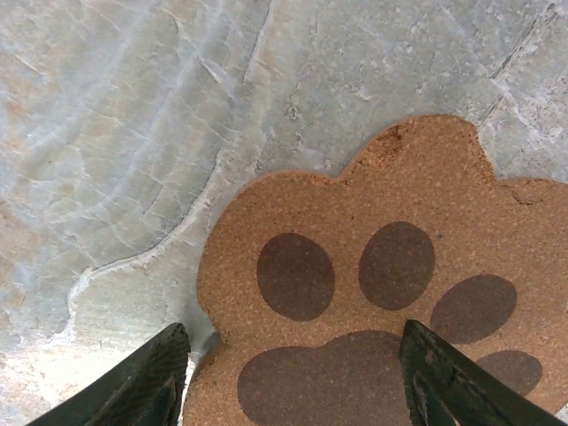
what correction lines the end effector up with the paw-print cork coaster at pixel [318, 266]? horizontal and vertical
Report lengths in centimetres. No need to be exact. Answer: right by 1 centimeter, up by 2 centimeters
please estimate depth for the paw-print cork coaster at pixel [318, 266]
Report lengths in centimetres. No need to be exact. Answer: 9 centimeters
